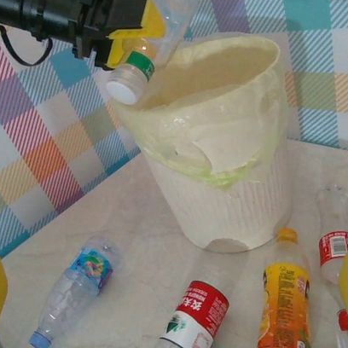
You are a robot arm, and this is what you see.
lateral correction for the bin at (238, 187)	right by 10.1 centimeters
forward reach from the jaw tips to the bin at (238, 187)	33.7 centimeters
